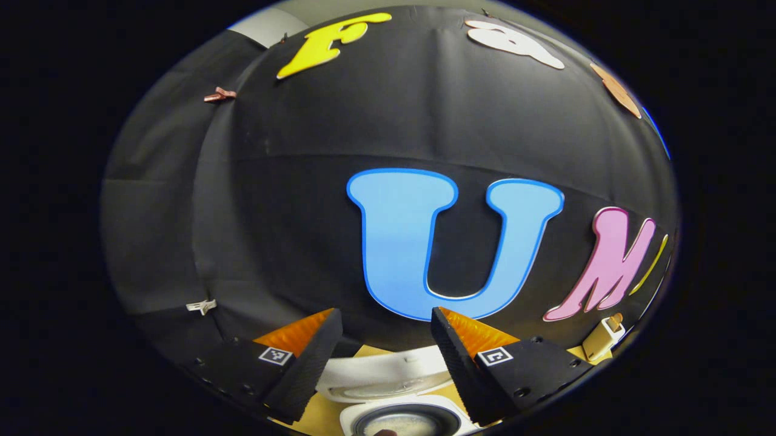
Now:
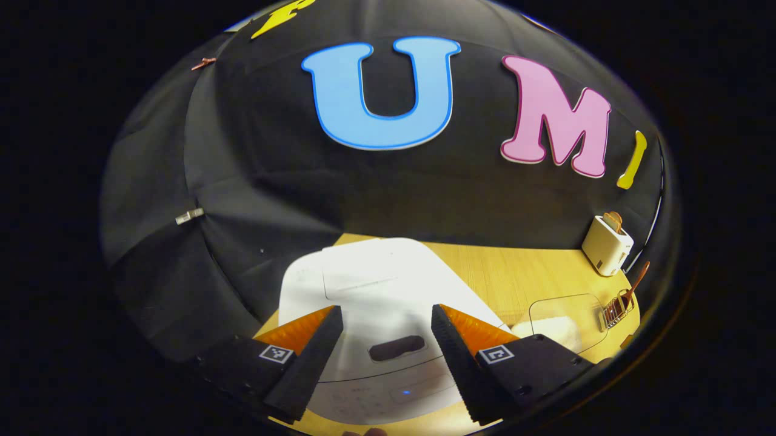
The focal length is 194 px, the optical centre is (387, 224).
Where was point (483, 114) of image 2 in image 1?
[544, 291]
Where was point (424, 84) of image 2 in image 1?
[503, 263]
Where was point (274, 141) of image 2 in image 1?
[304, 271]
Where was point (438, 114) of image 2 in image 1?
[503, 295]
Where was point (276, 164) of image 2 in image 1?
[303, 292]
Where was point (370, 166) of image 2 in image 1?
[412, 326]
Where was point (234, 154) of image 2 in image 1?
[252, 258]
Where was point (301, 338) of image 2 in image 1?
on the gripper
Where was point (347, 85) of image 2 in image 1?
[411, 246]
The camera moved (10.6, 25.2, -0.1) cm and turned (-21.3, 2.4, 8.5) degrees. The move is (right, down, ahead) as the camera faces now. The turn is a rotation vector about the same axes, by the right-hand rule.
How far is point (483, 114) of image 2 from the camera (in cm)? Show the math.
Match in image 1: (544, 291)
Lens distortion: too large to triangulate
Depth by eye ≈ 30.5 cm
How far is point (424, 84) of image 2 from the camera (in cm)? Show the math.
Match in image 1: (503, 263)
Lens distortion: too large to triangulate
Depth by eye ≈ 28.4 cm
